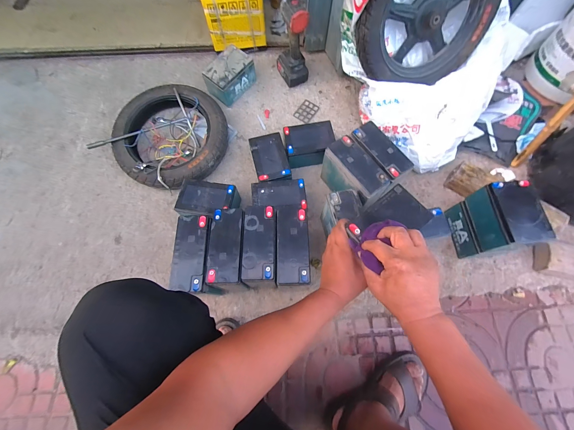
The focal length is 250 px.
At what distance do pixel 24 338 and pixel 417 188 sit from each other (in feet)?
3.96

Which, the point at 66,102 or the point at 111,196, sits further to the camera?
the point at 66,102

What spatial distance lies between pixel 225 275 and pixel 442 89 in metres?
0.75

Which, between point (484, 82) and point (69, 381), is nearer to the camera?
point (69, 381)

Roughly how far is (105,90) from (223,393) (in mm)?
1140

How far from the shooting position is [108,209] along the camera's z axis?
0.78m

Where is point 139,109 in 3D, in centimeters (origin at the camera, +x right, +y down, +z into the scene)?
(-46.2, -33.0, 78.2)

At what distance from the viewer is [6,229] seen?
754 millimetres

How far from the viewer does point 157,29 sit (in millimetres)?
1035

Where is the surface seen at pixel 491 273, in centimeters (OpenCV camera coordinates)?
(59.9, 17.1, 71.6)

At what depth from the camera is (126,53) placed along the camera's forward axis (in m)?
0.97

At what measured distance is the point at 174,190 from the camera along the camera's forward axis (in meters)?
0.78

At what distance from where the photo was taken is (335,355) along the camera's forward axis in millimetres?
673

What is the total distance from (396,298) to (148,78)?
110.2cm

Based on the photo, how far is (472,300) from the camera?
2.351 feet

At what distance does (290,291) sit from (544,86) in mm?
1102

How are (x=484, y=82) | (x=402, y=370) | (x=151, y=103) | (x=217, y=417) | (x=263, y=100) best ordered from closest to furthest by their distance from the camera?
(x=217, y=417) < (x=402, y=370) < (x=484, y=82) < (x=151, y=103) < (x=263, y=100)

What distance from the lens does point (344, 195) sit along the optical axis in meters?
0.60

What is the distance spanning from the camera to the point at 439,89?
67.1 centimetres

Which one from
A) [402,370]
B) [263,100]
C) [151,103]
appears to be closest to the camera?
[402,370]

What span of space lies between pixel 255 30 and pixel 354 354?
109.5 cm

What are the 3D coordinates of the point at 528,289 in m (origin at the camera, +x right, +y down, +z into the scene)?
(0.717, 0.220, 0.725)

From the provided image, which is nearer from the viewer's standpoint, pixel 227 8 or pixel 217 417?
pixel 217 417
